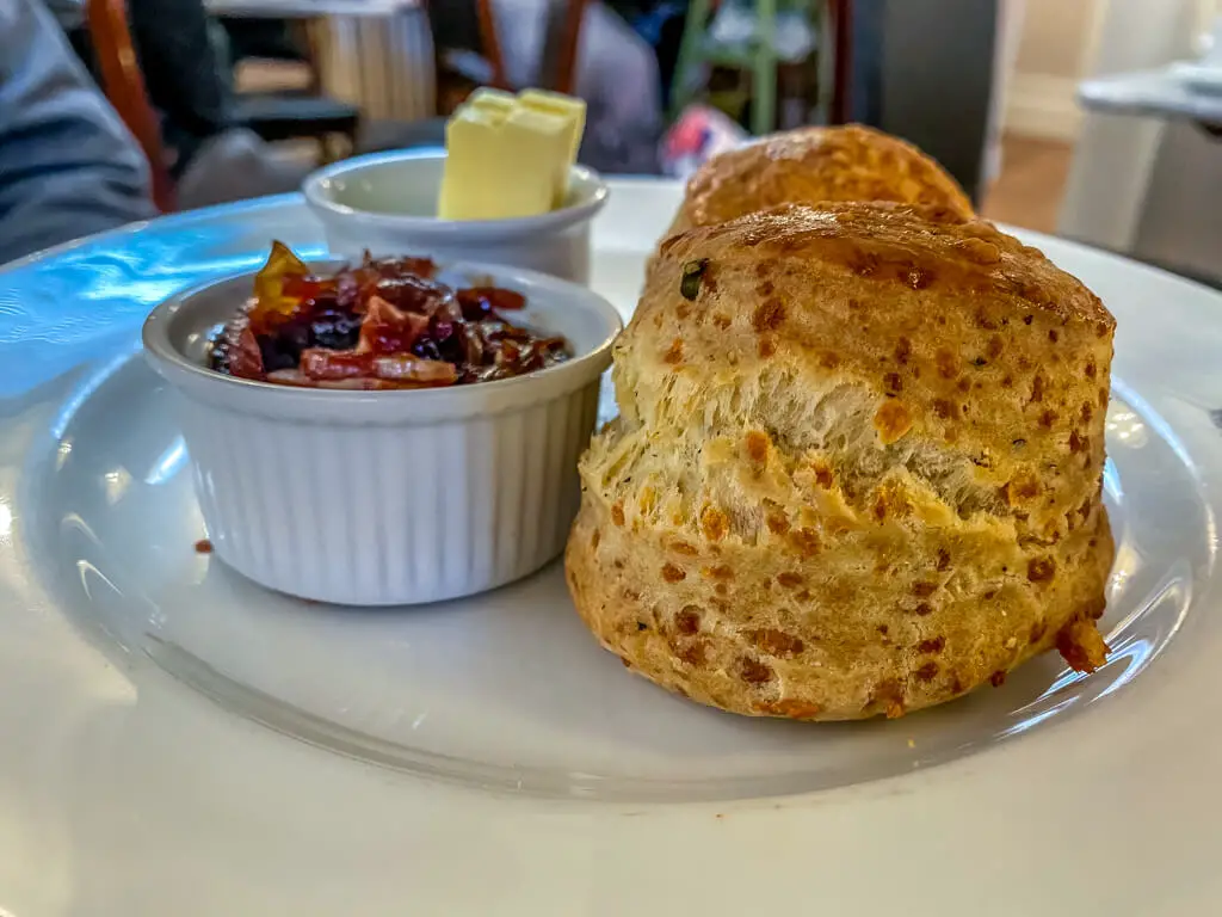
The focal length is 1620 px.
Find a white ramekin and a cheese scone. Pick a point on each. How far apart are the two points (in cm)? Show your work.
White ramekin: at (387, 457), depth ≈ 25.0 cm
Cheese scone: at (849, 465), depth ≈ 21.6 cm
Difference across the image ≈ 6.6 cm
Depth difference = 25.0 - 21.6 = 3.4 cm
Straight-line distance = √(difference across the image² + depth difference²) = √(6.6² + 3.4²) = 7.4 cm
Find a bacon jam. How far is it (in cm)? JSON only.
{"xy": [377, 327], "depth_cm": 25.7}
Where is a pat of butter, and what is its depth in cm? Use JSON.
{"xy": [503, 162], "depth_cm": 31.9}
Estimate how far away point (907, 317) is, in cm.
21.4
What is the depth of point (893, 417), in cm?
21.2
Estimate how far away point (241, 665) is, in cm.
24.1
